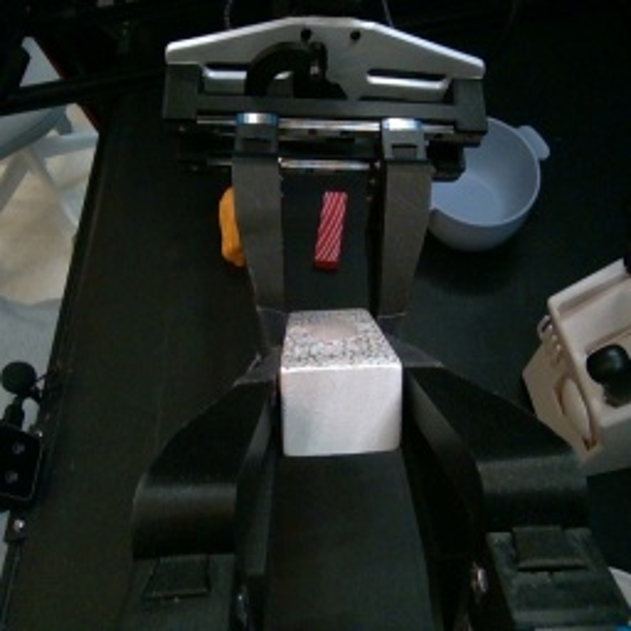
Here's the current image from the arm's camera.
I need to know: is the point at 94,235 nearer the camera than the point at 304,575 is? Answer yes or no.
No
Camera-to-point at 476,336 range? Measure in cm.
Approx. 36.4 cm
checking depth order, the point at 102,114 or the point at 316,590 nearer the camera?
The point at 316,590
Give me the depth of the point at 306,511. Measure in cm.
Approx. 31.7 cm
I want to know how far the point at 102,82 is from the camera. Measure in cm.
Approx. 57.7 cm
